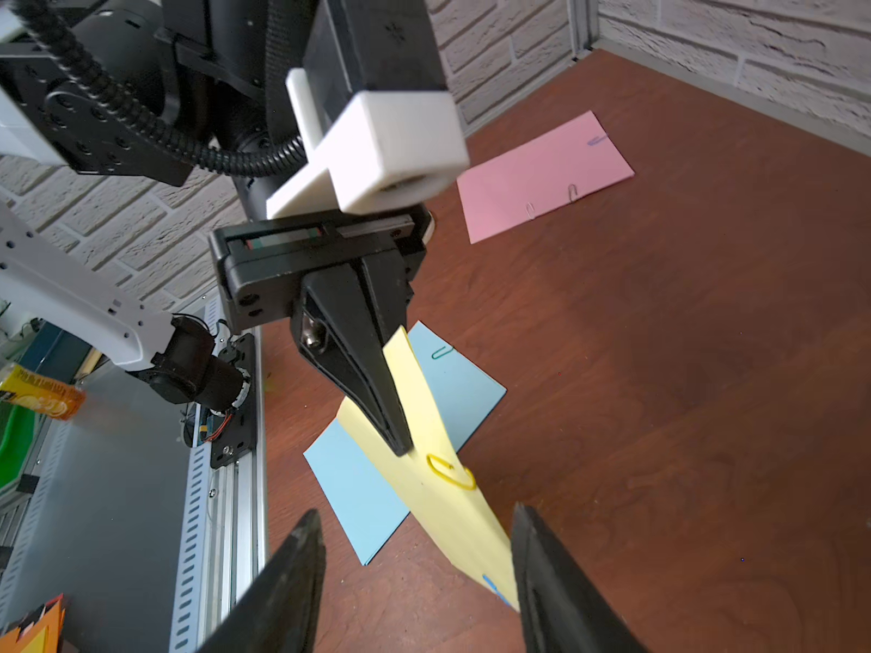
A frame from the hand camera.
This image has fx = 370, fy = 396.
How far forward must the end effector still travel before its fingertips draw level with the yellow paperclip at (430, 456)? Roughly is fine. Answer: 5cm.
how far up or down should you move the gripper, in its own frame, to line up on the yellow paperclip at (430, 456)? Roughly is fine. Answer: Down by 3cm.
